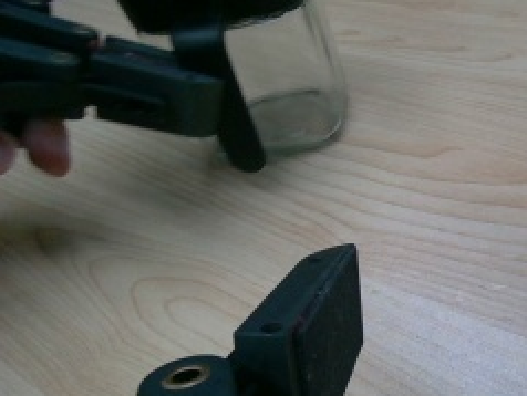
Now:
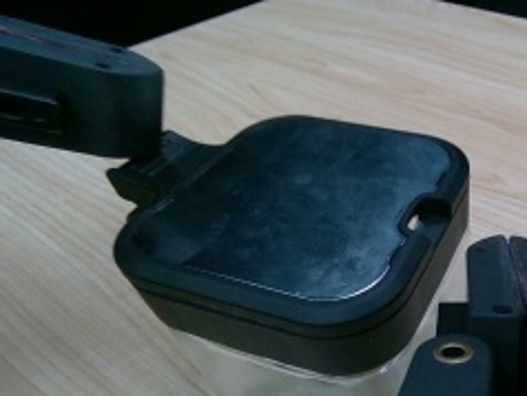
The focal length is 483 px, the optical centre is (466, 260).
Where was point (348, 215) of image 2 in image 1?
out of view
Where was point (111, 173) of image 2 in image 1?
moved
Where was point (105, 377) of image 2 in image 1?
[84, 191]
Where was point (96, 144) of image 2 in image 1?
moved
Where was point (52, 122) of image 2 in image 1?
moved
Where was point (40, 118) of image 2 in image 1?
moved
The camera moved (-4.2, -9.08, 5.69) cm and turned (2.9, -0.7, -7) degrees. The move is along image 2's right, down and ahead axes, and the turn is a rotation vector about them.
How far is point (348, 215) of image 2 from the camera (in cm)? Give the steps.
In image 1: out of view, so can't triangulate
Depth by eye ~ 11.5 cm
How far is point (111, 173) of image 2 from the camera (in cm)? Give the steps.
In image 1: it moved, so can't triangulate
Depth by eye ~ 12.3 cm
